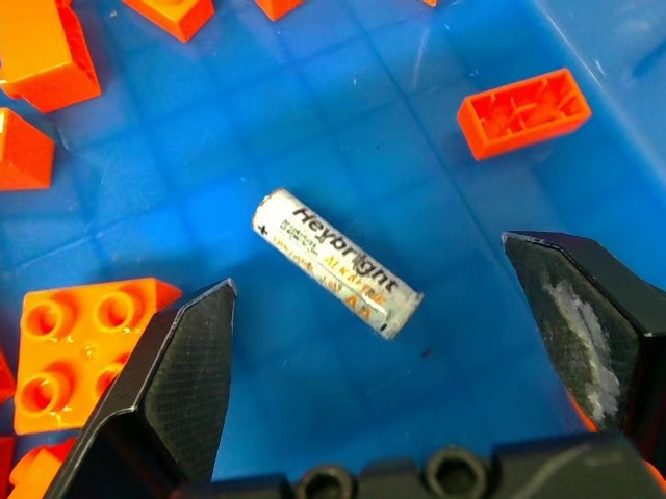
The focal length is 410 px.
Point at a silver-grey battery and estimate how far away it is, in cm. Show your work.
Pixel: (373, 293)
Endpoints: (259, 206), (408, 320)
Apparent size = √((408 - 259)² + (320 - 206)²) = 188 px
Actual size ≈ 4.8 cm
Depth = focal length × actual size / apparent size = 410 × 4.8 / 188 = 10.5 cm
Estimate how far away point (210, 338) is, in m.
0.09
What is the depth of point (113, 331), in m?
0.09
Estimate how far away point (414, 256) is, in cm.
11.5
